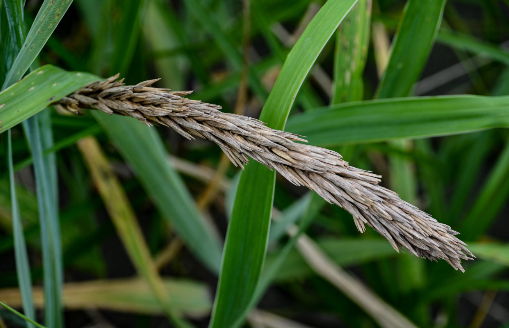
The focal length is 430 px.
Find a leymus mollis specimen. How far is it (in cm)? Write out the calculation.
Pixel: (281, 160)
Edges: (92, 83), (470, 254)
Apparent size = sqrt((470 - 92)^2 + (254 - 83)^2) = 415 px
True size ≈ 15.5 cm
Depth = focal length * true size / apparent size = 430 * 15.5 / 415 = 16.1 cm
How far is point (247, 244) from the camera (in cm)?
22.5
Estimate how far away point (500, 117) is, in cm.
21.6
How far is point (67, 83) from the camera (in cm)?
19.7
